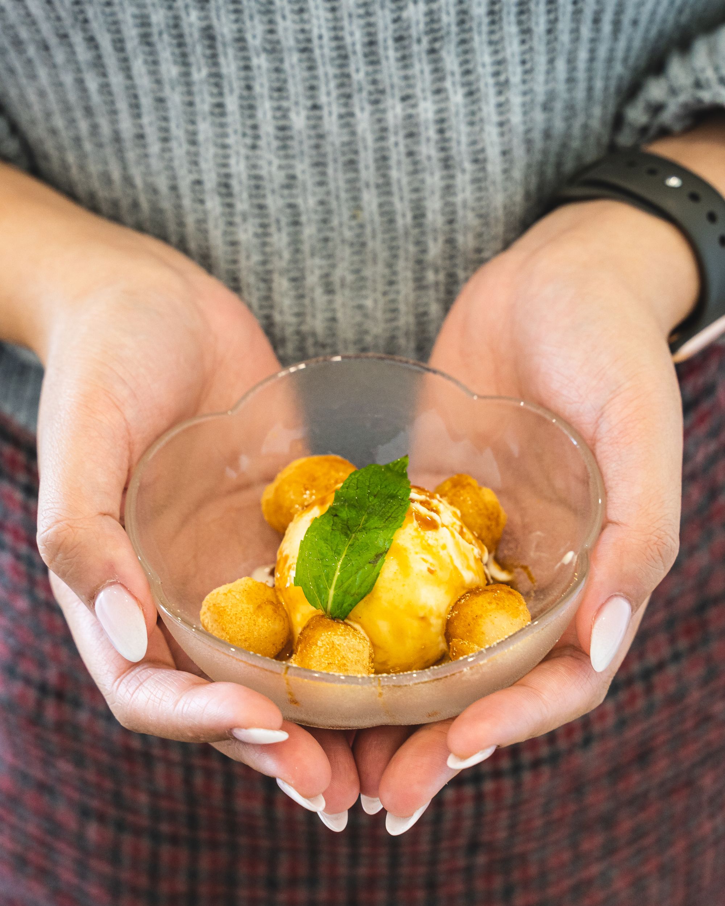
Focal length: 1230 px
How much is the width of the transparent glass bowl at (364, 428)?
About 13 cm, judging by the image.

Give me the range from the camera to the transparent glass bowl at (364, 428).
That's 36 cm.

